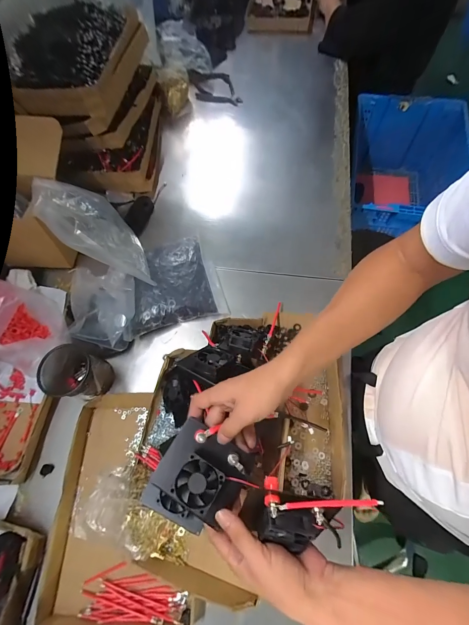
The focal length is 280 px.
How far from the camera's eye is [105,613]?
417 millimetres

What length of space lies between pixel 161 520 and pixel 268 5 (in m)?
1.508

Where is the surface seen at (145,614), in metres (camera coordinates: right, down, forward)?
(-0.131, 0.447, 0.415)

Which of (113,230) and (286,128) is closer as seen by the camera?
(113,230)

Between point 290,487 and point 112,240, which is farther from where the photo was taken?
point 112,240

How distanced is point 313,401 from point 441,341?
0.253m

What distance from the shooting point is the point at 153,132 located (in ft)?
2.553

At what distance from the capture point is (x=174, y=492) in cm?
31.7

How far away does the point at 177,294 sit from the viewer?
0.574m

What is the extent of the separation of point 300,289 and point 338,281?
90 mm

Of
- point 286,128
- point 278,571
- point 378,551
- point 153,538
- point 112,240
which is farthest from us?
point 378,551

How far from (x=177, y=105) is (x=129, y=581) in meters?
1.096

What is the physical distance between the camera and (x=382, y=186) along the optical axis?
140.2cm

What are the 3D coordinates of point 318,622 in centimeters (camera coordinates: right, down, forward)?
(7.8, 28.6, 25.8)

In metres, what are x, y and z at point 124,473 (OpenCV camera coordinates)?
(-0.165, 0.241, 0.420)

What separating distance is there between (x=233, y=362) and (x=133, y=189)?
1.771 feet

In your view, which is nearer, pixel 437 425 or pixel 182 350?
pixel 437 425

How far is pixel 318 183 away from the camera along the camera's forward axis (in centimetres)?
79.7

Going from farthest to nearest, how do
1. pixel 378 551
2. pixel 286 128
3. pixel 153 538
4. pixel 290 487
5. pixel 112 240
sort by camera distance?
pixel 378 551 > pixel 286 128 > pixel 112 240 > pixel 290 487 > pixel 153 538

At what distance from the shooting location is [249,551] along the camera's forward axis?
284mm

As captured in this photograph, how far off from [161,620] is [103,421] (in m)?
0.306

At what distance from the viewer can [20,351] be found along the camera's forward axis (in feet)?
1.687

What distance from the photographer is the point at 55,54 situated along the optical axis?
0.524 m
